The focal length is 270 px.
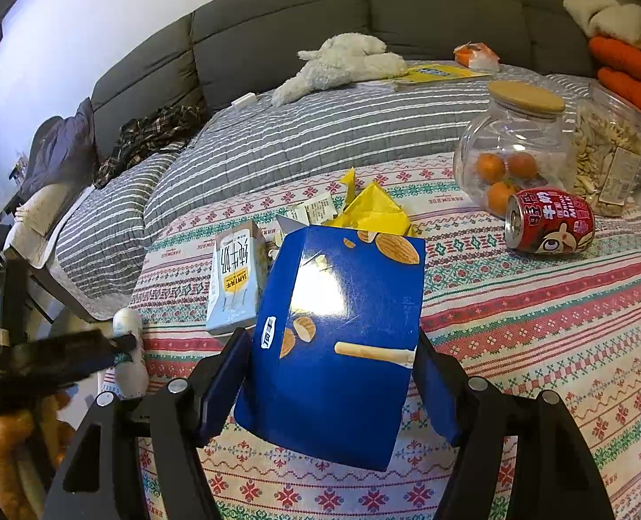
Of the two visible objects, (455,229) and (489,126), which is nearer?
(489,126)

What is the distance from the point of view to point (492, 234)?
224 millimetres

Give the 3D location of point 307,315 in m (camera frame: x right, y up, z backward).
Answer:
(-0.005, -0.020, -0.099)

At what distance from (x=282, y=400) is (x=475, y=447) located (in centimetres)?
6.7

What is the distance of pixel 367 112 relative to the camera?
34.3 centimetres

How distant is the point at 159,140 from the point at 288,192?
54.0cm

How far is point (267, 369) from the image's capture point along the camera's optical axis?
9.6 centimetres

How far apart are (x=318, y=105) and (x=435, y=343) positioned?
1.286 feet

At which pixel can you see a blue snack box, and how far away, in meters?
[338, 307], 0.098 meters

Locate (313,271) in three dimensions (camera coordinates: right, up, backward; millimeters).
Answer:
(-3, -4, -105)

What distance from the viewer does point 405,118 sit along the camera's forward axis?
32.7 centimetres

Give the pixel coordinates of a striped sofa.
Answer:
(311,135)

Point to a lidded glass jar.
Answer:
(510,117)

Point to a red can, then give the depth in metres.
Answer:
[549,225], 0.161 metres

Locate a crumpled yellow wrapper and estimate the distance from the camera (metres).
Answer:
[373, 210], 0.253 metres

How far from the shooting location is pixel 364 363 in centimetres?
9.0

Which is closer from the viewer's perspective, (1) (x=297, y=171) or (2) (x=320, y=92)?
(1) (x=297, y=171)

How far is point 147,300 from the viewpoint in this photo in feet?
0.966

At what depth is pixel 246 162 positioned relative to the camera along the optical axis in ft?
1.241

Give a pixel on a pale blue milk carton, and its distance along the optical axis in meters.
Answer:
(234,280), 0.233 meters

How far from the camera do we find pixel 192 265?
1.020 ft

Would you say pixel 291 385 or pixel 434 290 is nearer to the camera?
pixel 291 385
